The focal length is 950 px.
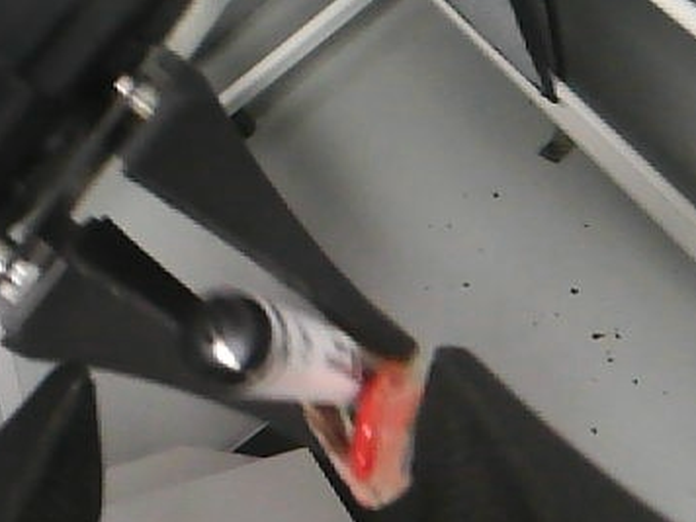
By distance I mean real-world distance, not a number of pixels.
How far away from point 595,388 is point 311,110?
20.45 inches

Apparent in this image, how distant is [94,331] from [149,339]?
10 mm

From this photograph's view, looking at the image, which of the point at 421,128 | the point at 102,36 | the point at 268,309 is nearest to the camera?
the point at 268,309

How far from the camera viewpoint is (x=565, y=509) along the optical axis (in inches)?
3.23

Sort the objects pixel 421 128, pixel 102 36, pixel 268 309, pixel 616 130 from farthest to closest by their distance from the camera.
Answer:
pixel 421 128 > pixel 616 130 > pixel 102 36 > pixel 268 309

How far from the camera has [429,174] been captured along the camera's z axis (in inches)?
49.05

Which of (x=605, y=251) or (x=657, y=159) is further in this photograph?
(x=605, y=251)

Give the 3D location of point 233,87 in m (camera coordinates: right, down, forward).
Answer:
(-0.156, -0.238, 1.289)

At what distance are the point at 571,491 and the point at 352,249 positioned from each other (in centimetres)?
115.8

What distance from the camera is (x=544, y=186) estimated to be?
1.191 metres

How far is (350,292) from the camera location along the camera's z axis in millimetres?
192

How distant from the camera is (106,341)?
18.0 cm

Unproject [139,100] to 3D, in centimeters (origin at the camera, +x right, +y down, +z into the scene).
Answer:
(-3.8, -2.9, 17.2)

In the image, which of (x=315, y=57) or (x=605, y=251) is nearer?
(x=605, y=251)

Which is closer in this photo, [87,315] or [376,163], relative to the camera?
[87,315]

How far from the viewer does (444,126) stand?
1.258 m

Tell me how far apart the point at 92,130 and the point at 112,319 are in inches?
1.46

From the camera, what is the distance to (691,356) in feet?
3.532

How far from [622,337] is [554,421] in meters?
0.120

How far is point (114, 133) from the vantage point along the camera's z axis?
18.3cm

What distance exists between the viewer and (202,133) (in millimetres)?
174

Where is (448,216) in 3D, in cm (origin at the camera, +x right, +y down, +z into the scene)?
(12.6, -5.7, 122.1)

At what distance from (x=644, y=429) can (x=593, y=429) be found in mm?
51
